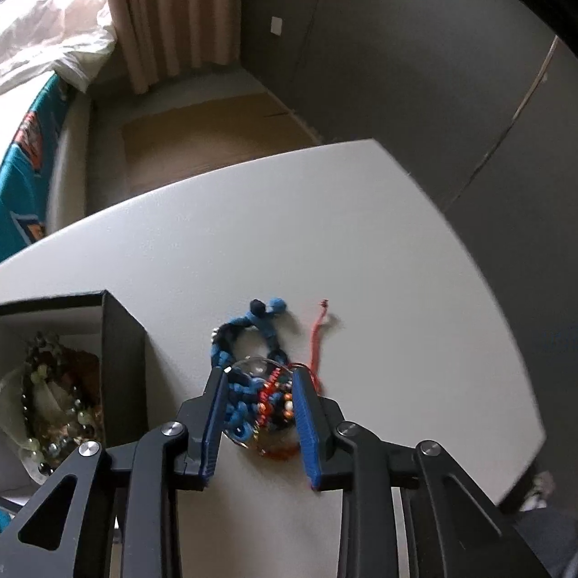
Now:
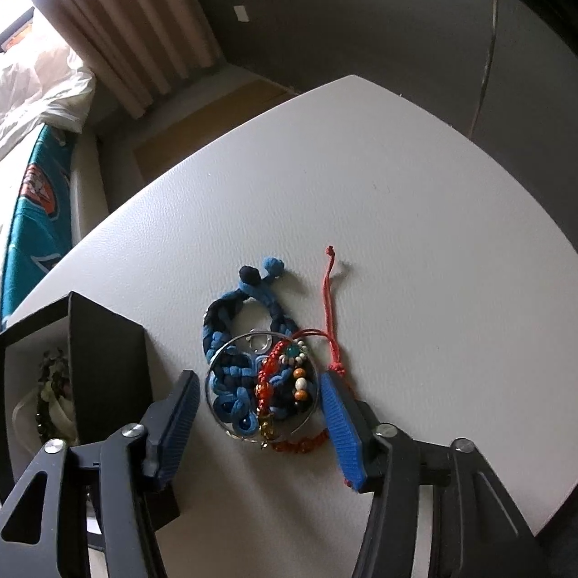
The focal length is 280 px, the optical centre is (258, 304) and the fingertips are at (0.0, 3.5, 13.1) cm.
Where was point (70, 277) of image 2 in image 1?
[67, 256]
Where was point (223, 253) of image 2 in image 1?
[228, 280]
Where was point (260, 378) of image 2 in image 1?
[262, 398]
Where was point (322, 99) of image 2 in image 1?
[340, 158]
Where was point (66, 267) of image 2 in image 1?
[63, 244]
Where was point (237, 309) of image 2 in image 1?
[239, 333]
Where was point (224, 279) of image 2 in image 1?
[228, 304]
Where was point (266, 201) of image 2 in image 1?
[275, 243]
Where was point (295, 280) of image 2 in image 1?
[292, 320]
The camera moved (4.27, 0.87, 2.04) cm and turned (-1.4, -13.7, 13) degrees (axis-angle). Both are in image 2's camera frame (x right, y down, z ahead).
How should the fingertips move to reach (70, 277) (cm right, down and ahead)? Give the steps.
Match in image 1: (67, 256)
Lens distortion: noticeable, but triangulation still works here
Corrected for the turn = (67, 256) rotated by (1.4, 13.7, -13) degrees = (146, 287)
Shift in x = 146 - 70 = 76 px
Pixels from centre = 146 - 258 = -112 px
Depth = (focal length * move right - pixels from centre * move ahead) / shift = (280 * 4.27 - (-112) * 2.04) / 76 = (1195.6 - (-228.48)) / 76 = 1424.08 / 76 = 18.7 cm
Right of the camera: about -15.1 cm
Down from the camera: about -2.2 cm
Offset = (right, down, depth) - fingertips = (-15.1, -2.2, 18.7) - (0.0, 3.5, 13.1) = (-15.1, -5.7, 5.6) cm
Between the fingers? no
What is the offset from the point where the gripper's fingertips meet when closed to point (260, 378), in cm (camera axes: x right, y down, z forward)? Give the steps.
Match in image 1: (262, 398)
Lens distortion: small
Corrected for the turn = (262, 398) rotated by (1.4, 13.7, -13) degrees = (351, 383)
Shift in x = 351 - 260 = 91 px
Pixels from centre = 351 - 258 = 93 px
Depth = (focal length * move right - pixels from centre * move ahead) / shift = (280 * 4.27 - 93 * 2.04) / 91 = (1195.6 - 189.72) / 91 = 1005.88 / 91 = 11.1 cm
Right of the camera = (x - centre x) * depth / focal length = (260 - 258) * 11.1 / 280 = 0.1 cm
Down from the camera = (y - centre y) * depth / focal length = (378 - 304) * 11.1 / 280 = 2.9 cm
Offset = (right, down, depth) - fingertips = (0.1, 2.9, 11.1) - (0.0, 3.5, 13.1) = (0.1, -0.6, -2.0) cm
Between the fingers? yes
